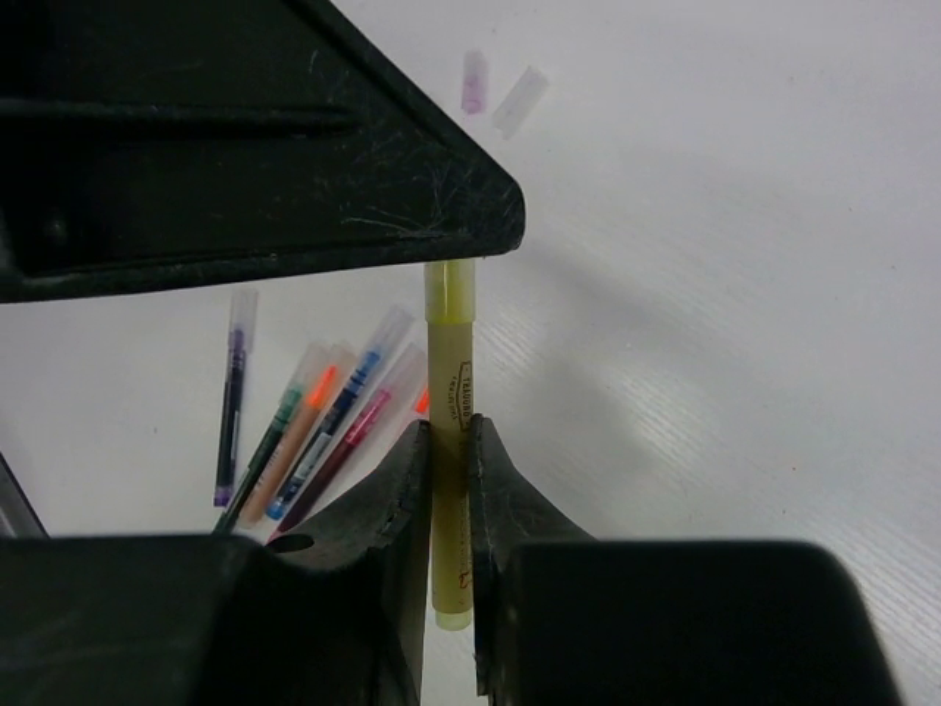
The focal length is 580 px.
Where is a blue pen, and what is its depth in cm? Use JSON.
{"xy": [397, 322], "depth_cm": 33.9}
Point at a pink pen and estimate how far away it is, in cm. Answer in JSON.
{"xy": [406, 374], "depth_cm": 32.7}
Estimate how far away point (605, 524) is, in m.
0.269
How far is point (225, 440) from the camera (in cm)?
35.2
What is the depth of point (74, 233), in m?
0.084
